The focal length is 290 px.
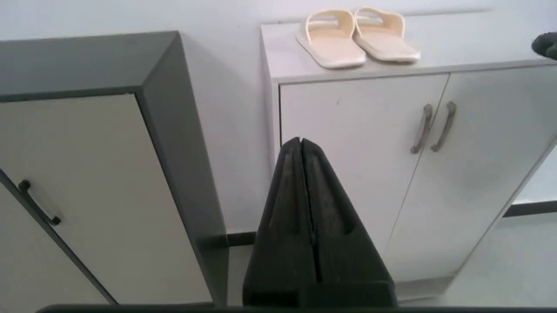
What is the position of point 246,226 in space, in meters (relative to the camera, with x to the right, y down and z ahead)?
(-0.094, 0.193, 0.832)

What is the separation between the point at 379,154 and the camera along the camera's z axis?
1.338ft

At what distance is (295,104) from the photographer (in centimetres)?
34.3

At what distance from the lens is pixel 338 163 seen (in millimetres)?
411

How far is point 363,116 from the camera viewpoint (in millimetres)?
364

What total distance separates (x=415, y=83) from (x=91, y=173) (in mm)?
422

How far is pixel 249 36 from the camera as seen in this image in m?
0.507

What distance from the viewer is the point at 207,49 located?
51.5cm

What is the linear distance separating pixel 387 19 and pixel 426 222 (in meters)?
0.363

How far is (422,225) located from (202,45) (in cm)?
52.8

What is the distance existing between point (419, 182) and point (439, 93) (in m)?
0.160

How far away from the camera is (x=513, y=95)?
358mm

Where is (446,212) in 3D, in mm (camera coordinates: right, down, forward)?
(307, 95, 518)

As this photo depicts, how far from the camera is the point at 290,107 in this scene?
34.5 cm
